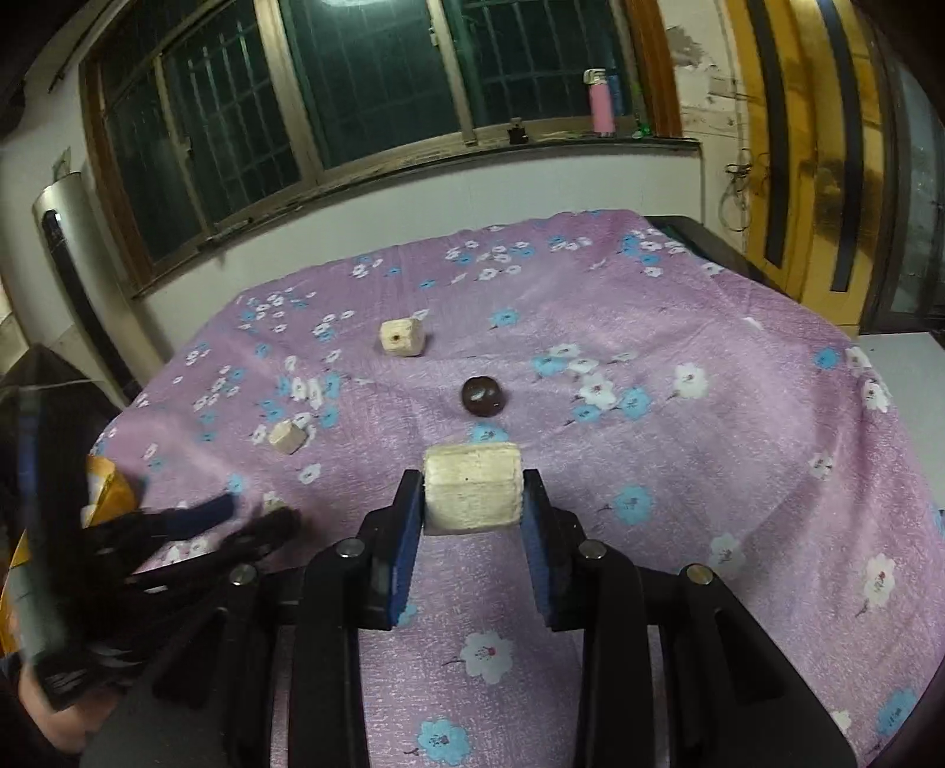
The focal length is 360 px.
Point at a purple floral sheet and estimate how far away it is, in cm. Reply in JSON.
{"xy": [680, 406], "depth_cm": 19.5}
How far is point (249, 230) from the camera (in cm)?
118.5
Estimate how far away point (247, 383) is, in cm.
34.8
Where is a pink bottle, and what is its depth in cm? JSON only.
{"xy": [598, 91], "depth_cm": 78.6}
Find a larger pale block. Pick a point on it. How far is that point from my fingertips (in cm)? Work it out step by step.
Where the fingertips would meet: pixel (471, 489), depth ≈ 12.9 cm
Larger pale block: pixel (471, 484), depth ≈ 10.8 cm
Forward = object depth - fingertip depth = 10.8 - 12.9 = -2.1 cm
Right of the fingertips ≈ 0.0 cm
Down from the fingertips ≈ -0.8 cm
Distance = sqrt(forward^2 + right^2 + down^2) = sqrt((-2.1)^2 + 0.0^2 + (-0.8)^2) = 2.2 cm
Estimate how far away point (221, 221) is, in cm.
129.9
